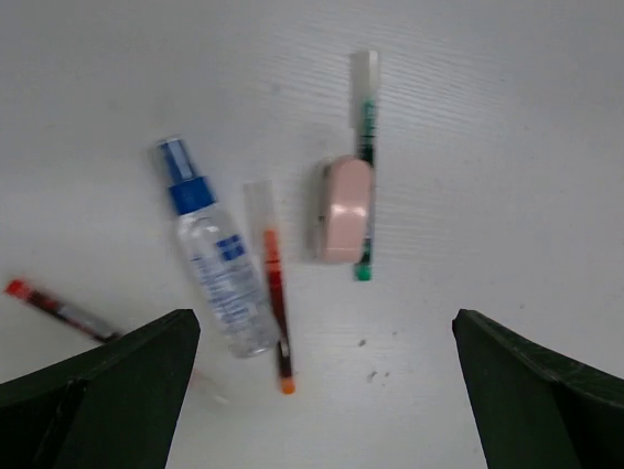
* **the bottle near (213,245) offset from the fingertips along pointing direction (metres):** 0.084
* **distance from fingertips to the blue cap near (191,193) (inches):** 4.9
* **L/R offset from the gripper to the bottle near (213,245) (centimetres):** left: 6.7
